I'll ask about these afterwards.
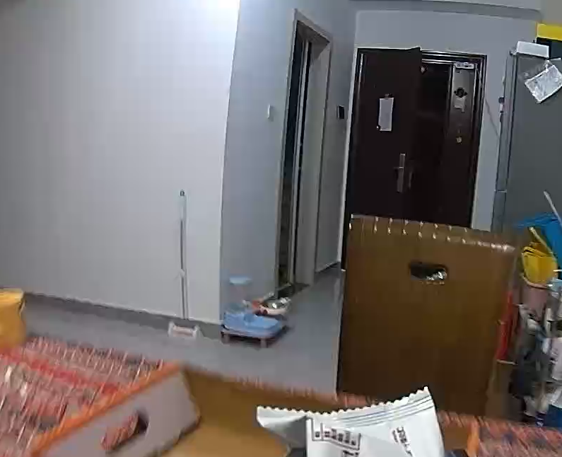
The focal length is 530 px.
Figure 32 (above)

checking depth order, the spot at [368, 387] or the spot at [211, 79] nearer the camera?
spot at [368, 387]
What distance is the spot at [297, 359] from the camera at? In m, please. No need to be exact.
2.7
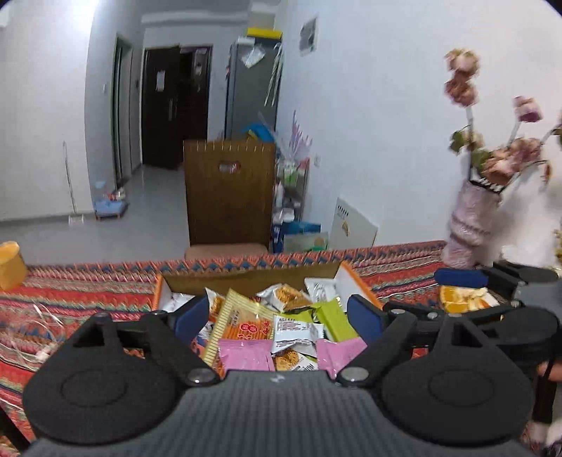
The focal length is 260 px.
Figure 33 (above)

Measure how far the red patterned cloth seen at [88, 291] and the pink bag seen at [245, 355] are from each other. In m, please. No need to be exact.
0.4
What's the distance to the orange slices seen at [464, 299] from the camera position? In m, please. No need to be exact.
0.4
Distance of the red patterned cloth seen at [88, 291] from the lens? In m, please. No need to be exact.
0.4
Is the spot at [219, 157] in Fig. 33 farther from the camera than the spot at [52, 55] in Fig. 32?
no
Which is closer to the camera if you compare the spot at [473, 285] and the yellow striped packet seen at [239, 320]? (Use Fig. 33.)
spot at [473, 285]
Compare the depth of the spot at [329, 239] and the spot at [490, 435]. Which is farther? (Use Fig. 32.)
spot at [329, 239]
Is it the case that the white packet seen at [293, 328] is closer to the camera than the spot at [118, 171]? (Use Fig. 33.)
yes
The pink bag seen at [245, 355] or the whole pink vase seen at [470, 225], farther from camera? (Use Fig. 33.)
whole pink vase
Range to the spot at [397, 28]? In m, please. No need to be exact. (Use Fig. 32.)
4.6
